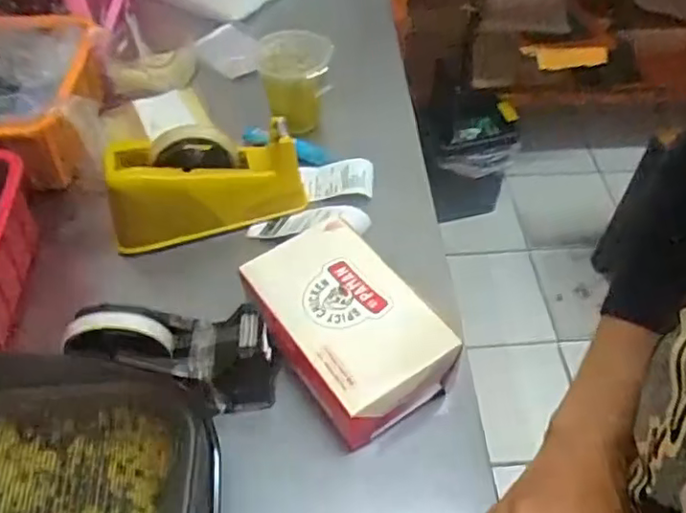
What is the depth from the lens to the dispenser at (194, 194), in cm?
63.6
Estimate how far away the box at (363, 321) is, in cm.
53.1
